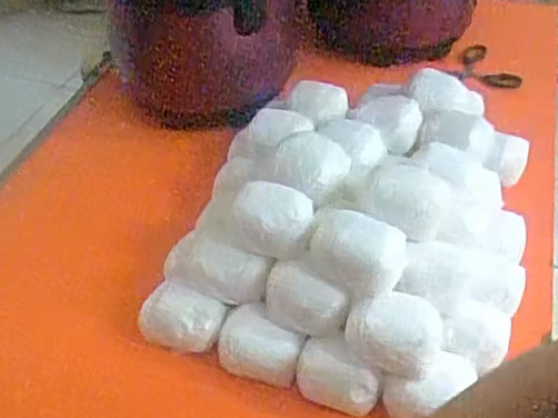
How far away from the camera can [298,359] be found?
588 millimetres

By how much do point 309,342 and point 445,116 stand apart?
30.8 cm

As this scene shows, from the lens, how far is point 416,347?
55.5cm

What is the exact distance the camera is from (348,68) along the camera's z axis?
2.485ft

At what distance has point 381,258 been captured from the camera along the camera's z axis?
57.7 cm

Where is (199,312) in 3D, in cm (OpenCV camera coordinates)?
(-7.3, 9.6, 60.3)

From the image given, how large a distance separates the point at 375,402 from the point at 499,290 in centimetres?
15.8

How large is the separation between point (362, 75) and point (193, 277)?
318mm

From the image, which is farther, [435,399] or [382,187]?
[382,187]

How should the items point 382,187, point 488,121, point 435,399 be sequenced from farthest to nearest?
point 488,121, point 382,187, point 435,399

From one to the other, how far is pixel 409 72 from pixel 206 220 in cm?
29.9

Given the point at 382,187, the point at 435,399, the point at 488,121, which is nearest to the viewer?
the point at 435,399

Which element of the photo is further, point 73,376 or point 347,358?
point 73,376

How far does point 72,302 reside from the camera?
0.797 meters

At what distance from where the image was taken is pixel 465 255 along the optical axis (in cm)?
61.3

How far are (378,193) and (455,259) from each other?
0.092 metres

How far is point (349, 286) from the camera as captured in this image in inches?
22.48

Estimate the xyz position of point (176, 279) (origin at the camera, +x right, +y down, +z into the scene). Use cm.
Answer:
(-9.5, 6.5, 60.1)

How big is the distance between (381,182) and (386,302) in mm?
111

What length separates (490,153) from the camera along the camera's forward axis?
2.432 ft

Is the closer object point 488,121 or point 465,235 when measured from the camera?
point 465,235

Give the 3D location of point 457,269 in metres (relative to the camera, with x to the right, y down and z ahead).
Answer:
(0.161, 0.055, 0.604)

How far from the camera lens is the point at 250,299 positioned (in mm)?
594
